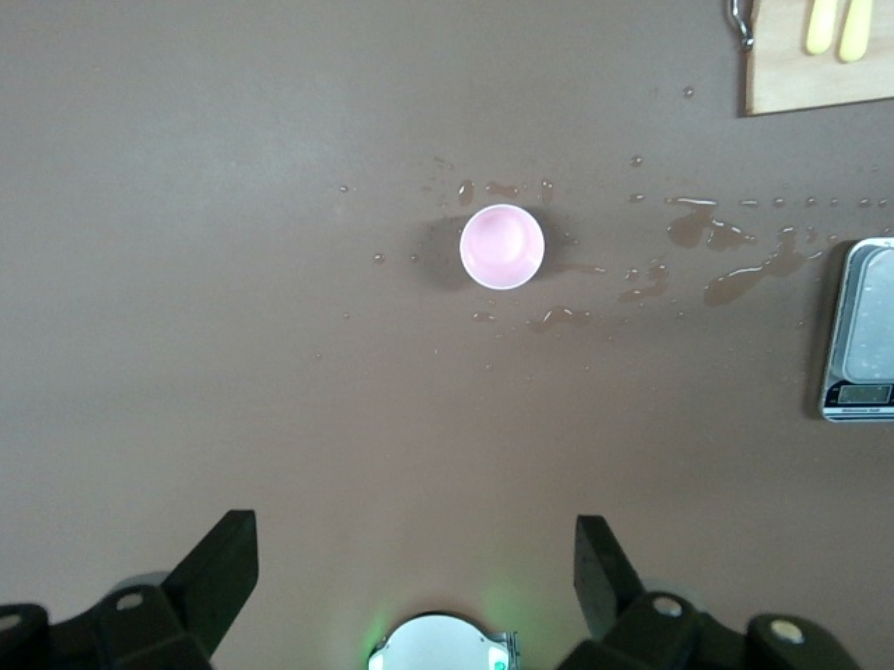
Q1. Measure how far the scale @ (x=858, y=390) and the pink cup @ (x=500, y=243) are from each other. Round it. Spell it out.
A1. forty-two centimetres

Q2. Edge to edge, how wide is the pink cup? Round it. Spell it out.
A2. eight centimetres

